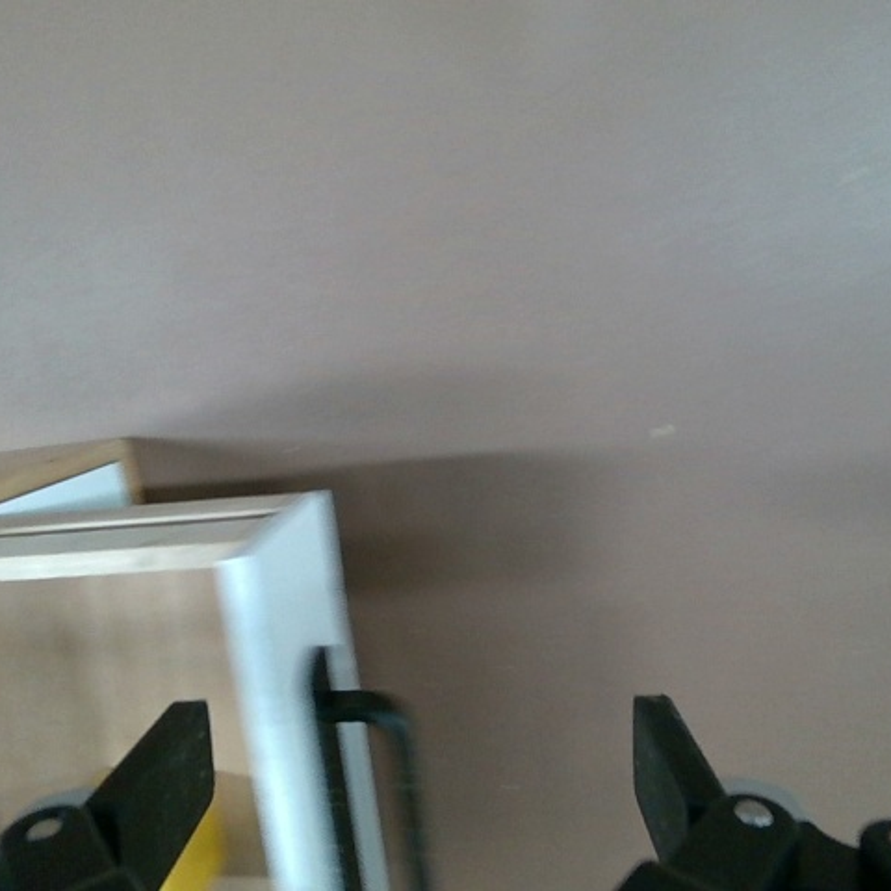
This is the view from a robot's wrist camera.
| pixel of the yellow block | [203, 860] |
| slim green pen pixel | Slim green pen not visible. |
